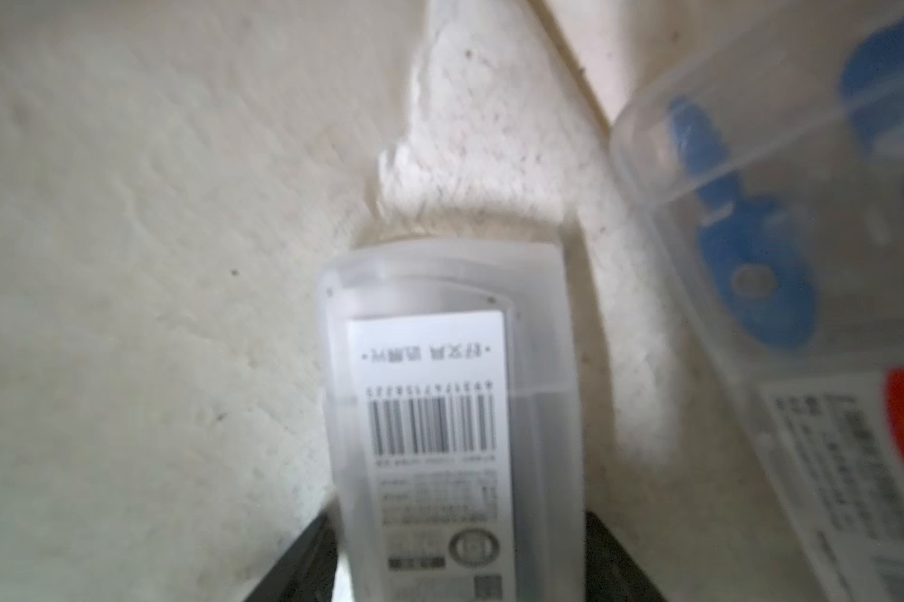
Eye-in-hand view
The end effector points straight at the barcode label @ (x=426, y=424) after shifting 0.6 cm left and 4.1 cm up.
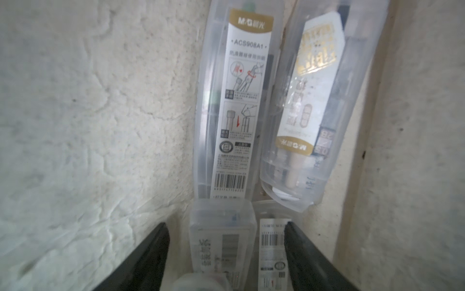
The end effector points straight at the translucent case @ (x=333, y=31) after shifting 5.3 cm right and 9.8 cm up.
